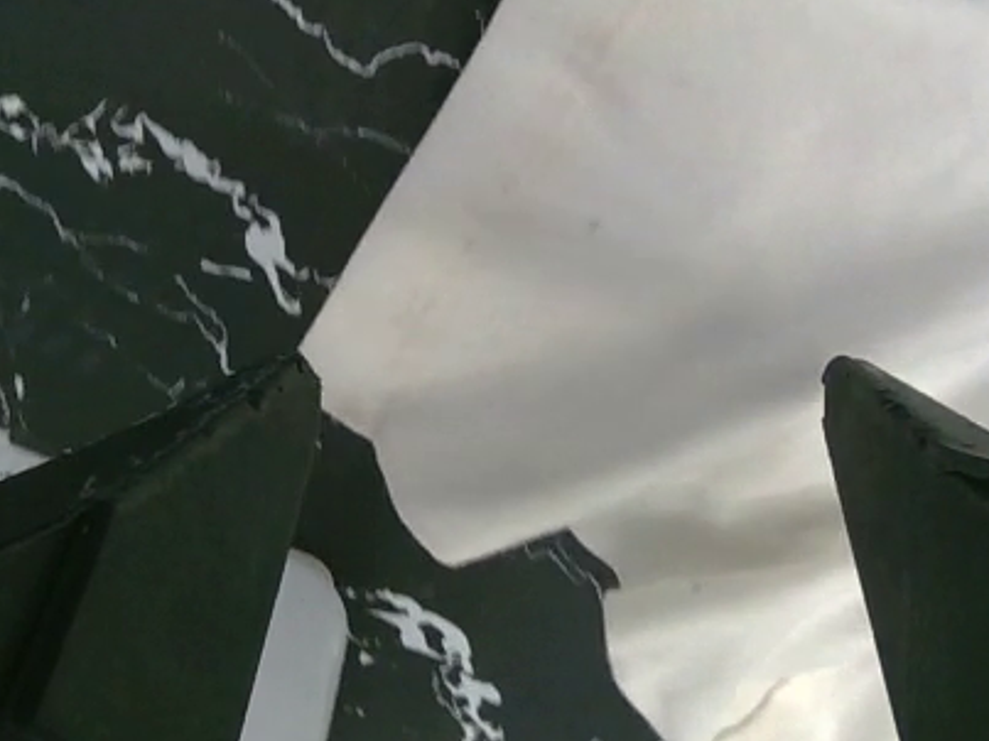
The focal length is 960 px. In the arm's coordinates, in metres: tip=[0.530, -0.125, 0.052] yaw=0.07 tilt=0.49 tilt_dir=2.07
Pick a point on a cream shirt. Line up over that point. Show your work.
Cream shirt: pixel (899, 99)
Going straight down, the gripper lands at: (613, 284)
Gap right in the image ≈ 0.046 m
Gap up in the image ≈ 0.040 m
Image right, in the arm's axes = (cos(yaw), sin(yaw)) = (cos(0.07), sin(0.07)) = (0.998, 0.070)
Image up, in the arm's axes = (-sin(yaw), cos(yaw)) = (-0.070, 0.998)
Move = gap right × image right + gap up × image up = 0.046 × (0.998, 0.070) + 0.040 × (-0.070, 0.998) = (0.043, 0.043) m
New position = tip + move = (0.530, -0.125) + (0.043, 0.043) = (0.573, -0.082) m
Distance to move = √(0.043² + 0.043²) = 0.061 m
Lined up already (within 0.02 m)? 0.061 ≥ 0.02, so no
